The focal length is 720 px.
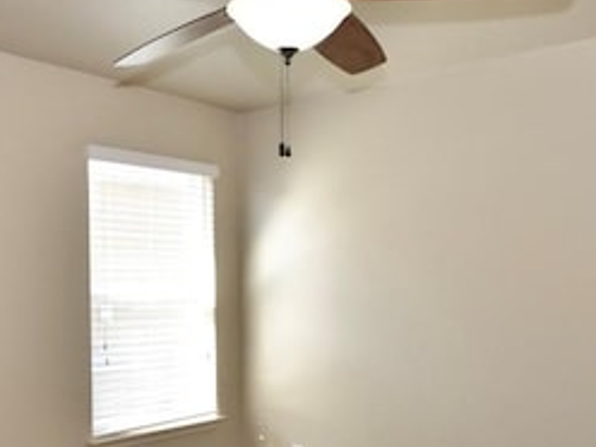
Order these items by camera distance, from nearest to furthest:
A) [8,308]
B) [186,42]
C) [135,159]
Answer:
[186,42]
[8,308]
[135,159]

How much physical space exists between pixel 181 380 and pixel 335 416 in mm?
881

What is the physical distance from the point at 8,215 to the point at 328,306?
1738mm

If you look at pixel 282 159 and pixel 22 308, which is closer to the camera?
pixel 22 308

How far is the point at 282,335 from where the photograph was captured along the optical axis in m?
4.16

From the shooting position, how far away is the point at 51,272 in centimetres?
338

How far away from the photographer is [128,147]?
377cm

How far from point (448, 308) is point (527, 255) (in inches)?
18.2

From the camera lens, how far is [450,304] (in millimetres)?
3569

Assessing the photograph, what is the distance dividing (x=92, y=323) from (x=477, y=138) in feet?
6.81

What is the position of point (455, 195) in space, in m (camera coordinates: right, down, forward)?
(0.76, -0.12, 3.59)

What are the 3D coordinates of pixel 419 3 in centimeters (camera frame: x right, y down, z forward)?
(45, -82, 283)

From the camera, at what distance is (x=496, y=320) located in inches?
135

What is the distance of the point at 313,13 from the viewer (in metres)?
1.74

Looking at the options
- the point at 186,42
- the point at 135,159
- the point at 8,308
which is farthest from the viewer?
the point at 135,159

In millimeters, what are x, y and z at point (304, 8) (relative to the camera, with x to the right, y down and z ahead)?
(8, -491, 1722)

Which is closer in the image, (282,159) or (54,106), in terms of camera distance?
(54,106)

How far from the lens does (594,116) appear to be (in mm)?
3231

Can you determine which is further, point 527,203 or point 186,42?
point 527,203

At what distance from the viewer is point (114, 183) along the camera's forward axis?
371cm

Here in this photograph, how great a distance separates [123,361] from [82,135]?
1162 mm

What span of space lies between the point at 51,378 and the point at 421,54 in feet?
7.52

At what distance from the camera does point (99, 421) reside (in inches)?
138
